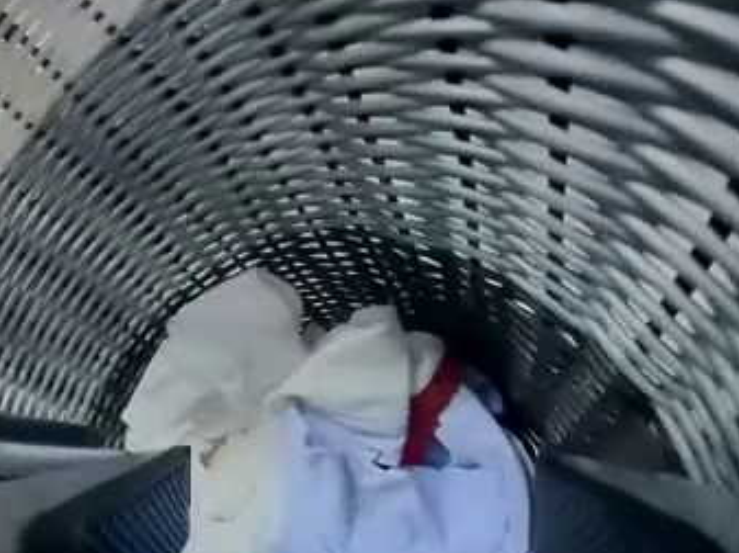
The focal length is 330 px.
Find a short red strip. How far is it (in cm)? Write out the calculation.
Position in the image: (430, 404)
Opposite edges: (401, 458), (452, 356)
Apparent size = √((452 − 401)² + (458 − 356)²) = 114 px
Actual size ≈ 6.3 cm
Distance from the camera = focal length × actual size ÷ apparent size = 330 × 6.3 ÷ 114 = 18.2 cm
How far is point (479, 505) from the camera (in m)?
0.16
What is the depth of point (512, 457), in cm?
16.3
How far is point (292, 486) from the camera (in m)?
0.18
